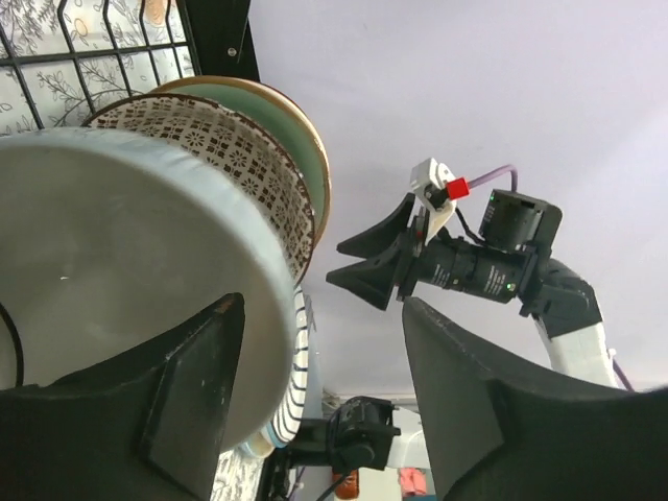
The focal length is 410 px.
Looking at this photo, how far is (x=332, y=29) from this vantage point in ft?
1.803

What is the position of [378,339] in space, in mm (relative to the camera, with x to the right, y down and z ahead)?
(107, 174, 837)

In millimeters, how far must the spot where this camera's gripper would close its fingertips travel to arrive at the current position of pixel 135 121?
107

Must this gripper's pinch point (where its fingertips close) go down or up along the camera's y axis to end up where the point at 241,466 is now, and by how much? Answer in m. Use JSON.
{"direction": "down", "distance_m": 0.194}

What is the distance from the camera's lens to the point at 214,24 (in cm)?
29.4

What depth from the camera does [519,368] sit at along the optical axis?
0.266 ft

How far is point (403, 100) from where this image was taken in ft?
1.930

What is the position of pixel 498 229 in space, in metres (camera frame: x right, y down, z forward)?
(0.180, -0.026, 0.426)

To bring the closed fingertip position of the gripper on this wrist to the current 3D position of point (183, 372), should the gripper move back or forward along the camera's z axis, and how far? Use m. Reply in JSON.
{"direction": "back", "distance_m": 0.059}

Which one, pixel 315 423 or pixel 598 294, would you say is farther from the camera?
pixel 598 294

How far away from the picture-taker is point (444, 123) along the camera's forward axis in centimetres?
60.0

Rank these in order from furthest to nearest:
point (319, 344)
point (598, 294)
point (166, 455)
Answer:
point (319, 344), point (598, 294), point (166, 455)

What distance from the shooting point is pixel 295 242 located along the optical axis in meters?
0.193

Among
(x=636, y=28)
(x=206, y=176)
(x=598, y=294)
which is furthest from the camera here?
(x=598, y=294)

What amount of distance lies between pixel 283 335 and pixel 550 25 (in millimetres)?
596

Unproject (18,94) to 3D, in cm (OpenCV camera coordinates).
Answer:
(-13.7, -7.1, 18.0)

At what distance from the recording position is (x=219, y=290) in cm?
16.1

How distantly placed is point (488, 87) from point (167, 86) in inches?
19.97

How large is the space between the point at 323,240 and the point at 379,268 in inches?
11.24

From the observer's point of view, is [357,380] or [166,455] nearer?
[166,455]

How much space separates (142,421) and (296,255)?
0.130 metres

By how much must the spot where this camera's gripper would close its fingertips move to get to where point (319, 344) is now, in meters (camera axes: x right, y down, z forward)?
(-0.011, 0.173, 0.714)

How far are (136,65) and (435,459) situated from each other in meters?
0.291

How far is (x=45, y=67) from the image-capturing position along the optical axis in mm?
196

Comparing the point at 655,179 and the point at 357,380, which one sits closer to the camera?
the point at 655,179

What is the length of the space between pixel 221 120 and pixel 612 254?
2.424 ft

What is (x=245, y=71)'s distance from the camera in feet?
1.006
